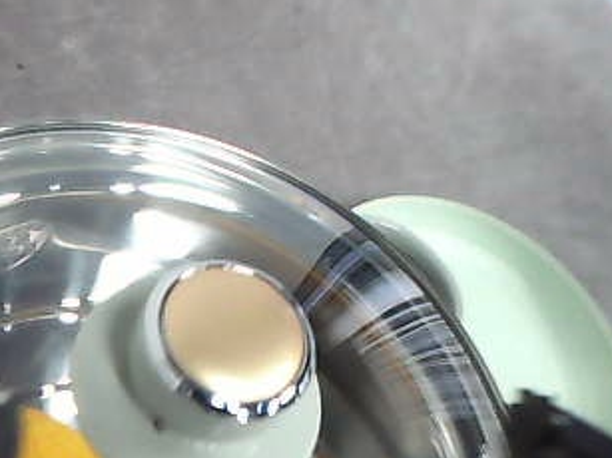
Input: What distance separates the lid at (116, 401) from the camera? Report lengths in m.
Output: ~0.216 m
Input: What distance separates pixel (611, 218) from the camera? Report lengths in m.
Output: ~0.642 m
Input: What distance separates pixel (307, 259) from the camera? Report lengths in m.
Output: ~0.331 m
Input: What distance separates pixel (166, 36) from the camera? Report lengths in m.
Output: ~0.568 m
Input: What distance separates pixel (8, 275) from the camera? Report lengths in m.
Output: ~0.314 m
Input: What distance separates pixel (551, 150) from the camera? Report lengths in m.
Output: ~0.662 m
